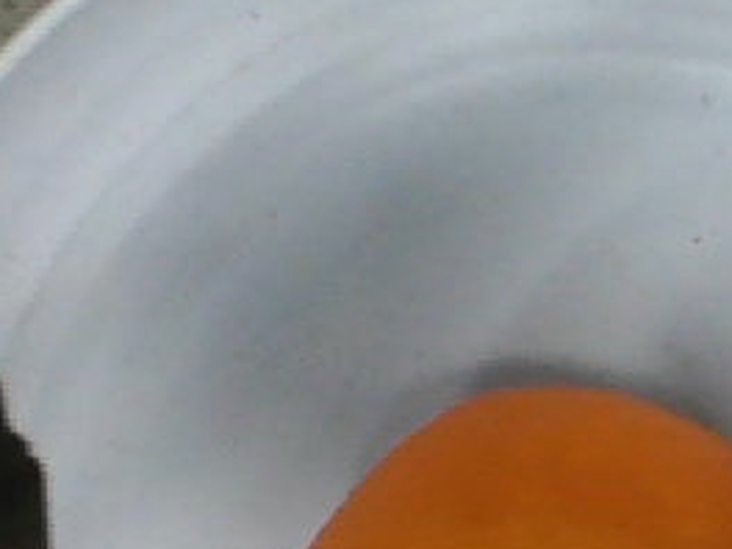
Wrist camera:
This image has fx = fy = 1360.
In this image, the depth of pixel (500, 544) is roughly 15.2 centimeters.
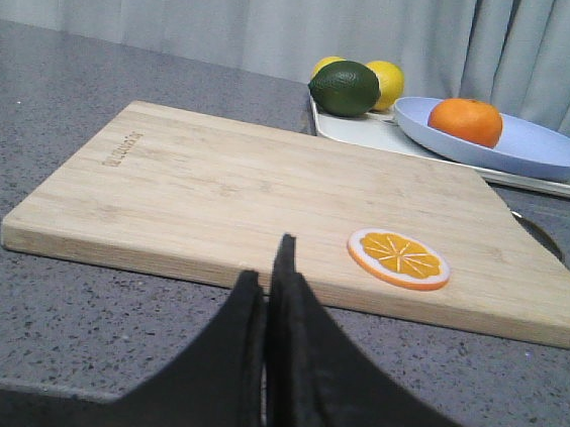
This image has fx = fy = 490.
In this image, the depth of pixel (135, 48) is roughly 74.6 centimeters.
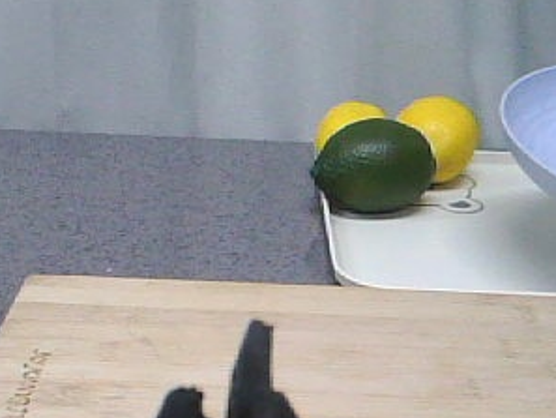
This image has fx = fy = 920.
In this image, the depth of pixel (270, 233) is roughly 64.3 centimeters.
